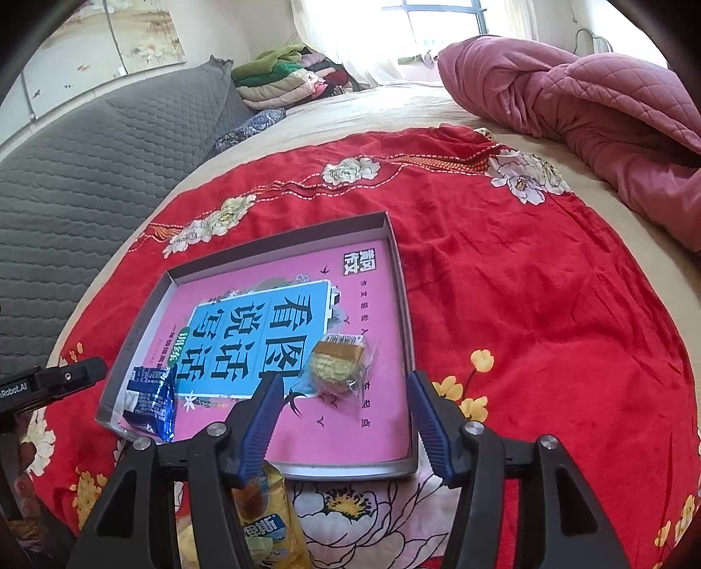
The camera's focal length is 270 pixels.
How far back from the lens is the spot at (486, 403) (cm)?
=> About 14.1 cm.
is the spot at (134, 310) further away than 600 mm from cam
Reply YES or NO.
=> NO.
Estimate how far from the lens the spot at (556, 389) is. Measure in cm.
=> About 12.8 cm.
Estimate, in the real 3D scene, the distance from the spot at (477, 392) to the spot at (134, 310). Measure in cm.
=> About 43.0 cm.
